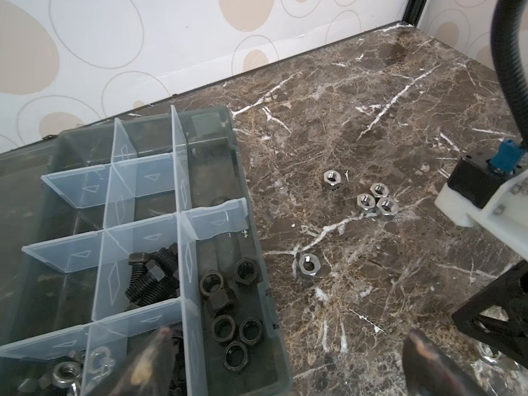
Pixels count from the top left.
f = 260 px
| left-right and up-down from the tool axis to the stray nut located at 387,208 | 0.12 meters to the right, 0.06 meters down |
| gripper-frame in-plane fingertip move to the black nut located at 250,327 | 0.03 meters to the left, 0.11 meters down |
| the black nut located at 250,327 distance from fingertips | 0.15 meters |
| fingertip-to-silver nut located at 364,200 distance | 0.24 meters |
